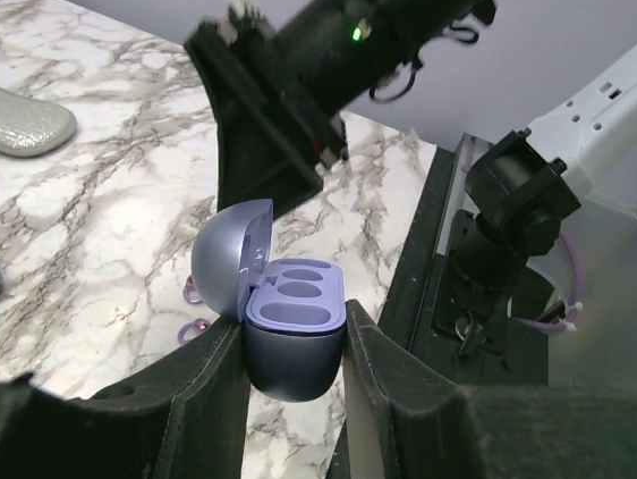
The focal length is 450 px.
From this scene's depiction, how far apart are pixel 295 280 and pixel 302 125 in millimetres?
124

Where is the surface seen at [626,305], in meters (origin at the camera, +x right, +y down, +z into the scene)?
(0.350, 0.075, 0.497)

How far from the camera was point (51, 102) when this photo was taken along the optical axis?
19.65 inches

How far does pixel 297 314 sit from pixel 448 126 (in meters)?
0.649

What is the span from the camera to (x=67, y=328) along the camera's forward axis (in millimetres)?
329

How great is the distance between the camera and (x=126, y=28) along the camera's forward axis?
28.07 inches

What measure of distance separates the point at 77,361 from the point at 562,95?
66.3 cm

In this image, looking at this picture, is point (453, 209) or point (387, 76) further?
point (453, 209)

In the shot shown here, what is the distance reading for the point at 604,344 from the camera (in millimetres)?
445

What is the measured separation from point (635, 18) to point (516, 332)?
0.422 m

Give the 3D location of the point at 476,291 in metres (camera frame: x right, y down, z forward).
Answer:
(0.158, 0.052, 0.442)

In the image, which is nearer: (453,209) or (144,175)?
(144,175)

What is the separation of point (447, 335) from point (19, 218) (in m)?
0.401

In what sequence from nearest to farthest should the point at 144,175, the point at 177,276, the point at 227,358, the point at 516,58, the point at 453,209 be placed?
the point at 227,358 → the point at 177,276 → the point at 144,175 → the point at 453,209 → the point at 516,58

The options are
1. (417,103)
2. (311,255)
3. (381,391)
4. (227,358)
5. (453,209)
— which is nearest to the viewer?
(381,391)

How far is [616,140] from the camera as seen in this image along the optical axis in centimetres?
34.6

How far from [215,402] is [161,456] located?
0.103 ft

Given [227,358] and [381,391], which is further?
[227,358]

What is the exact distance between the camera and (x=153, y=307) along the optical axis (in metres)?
0.360

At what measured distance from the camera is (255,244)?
12.6 cm

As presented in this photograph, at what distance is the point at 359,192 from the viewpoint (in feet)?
1.771

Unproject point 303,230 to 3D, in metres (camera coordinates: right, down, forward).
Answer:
(-0.016, -0.009, 0.468)

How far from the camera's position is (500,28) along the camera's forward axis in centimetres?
59.4
